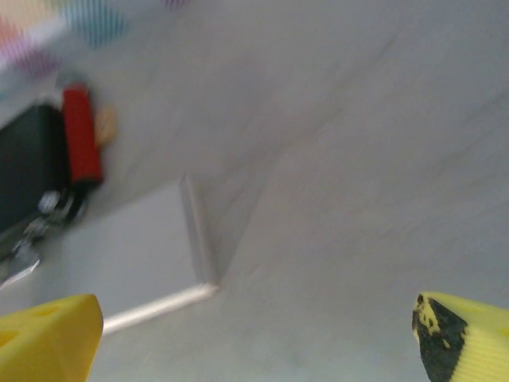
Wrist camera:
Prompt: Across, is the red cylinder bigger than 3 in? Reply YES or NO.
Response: NO.

